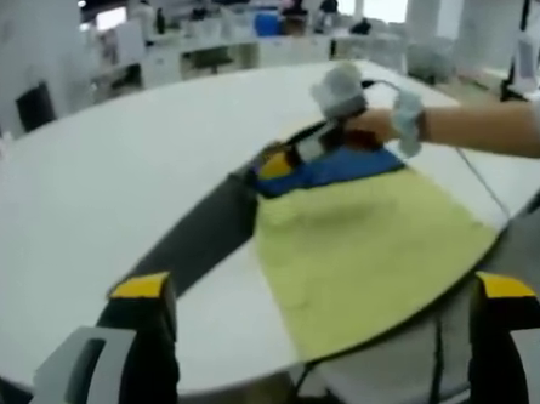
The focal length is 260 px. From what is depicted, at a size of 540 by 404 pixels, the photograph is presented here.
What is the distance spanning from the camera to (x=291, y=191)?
0.46m

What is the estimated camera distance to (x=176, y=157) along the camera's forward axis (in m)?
0.57

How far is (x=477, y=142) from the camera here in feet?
0.79

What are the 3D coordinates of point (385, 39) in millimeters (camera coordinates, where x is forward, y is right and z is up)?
(2128, 1163, 1718)

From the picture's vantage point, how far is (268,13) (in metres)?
2.12

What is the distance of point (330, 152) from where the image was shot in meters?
0.34

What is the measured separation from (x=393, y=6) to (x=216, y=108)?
216.40 inches

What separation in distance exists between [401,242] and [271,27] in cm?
261.5

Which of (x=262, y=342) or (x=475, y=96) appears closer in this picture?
(x=262, y=342)

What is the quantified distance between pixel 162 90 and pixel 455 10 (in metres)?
4.81

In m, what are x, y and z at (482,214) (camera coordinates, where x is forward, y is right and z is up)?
(0.362, 0.390, -0.037)

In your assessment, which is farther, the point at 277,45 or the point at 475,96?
the point at 475,96

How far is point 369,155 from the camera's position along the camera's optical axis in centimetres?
51.5

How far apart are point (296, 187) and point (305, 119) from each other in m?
0.30

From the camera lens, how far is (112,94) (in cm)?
328.1

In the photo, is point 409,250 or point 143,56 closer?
point 409,250

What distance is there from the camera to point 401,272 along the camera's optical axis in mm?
311

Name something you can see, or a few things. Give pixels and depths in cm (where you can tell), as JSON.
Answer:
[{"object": "yellow garment", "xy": [364, 244], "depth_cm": 35.6}, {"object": "blue sleeve", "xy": [335, 168], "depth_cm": 49.3}, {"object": "white table", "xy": [80, 189]}, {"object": "dark template", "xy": [195, 232], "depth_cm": 40.0}]
